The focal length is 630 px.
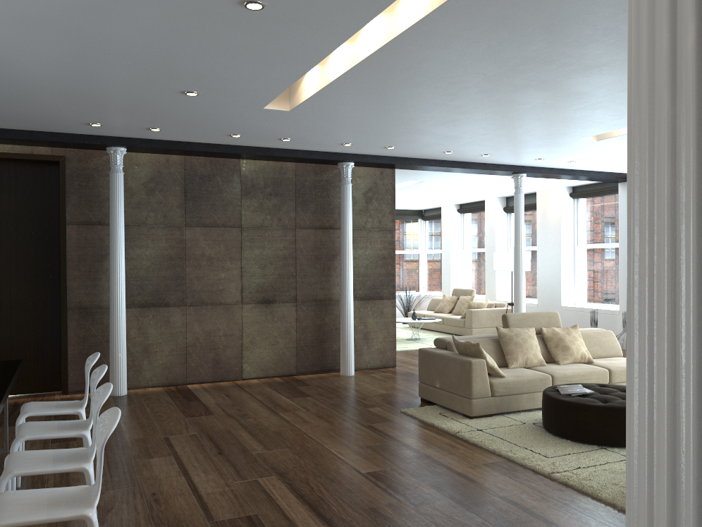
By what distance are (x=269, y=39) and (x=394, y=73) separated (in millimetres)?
1139

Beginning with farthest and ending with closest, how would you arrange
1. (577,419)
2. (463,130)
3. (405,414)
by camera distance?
(463,130) > (405,414) > (577,419)

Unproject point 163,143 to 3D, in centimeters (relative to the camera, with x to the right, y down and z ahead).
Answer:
(-221, -141, 738)

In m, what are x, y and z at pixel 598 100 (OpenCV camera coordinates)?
(2.26, -1.48, 5.71)

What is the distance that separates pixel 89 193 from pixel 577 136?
5808 millimetres

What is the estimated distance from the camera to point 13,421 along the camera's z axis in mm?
6110

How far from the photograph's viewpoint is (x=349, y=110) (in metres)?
6.01

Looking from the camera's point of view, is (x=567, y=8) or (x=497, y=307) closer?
(x=567, y=8)

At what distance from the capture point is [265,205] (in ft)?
27.3

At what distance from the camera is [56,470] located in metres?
3.33

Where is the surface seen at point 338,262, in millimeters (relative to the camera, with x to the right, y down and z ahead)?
(-173, -20, 8764)

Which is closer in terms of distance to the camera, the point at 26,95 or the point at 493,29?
the point at 493,29

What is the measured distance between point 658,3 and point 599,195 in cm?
1201

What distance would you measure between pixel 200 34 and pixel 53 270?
4.63 m

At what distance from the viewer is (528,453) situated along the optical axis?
16.1 feet

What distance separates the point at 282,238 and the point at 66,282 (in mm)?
2720

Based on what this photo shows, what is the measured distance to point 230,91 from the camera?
5.32 m

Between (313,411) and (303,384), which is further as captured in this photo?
(303,384)

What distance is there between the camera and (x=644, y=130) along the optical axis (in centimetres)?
51

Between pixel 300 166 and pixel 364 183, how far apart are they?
3.23 feet

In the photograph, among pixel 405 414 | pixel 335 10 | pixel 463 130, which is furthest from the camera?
pixel 463 130

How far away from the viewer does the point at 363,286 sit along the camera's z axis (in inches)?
351

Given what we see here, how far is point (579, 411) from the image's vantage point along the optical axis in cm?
518
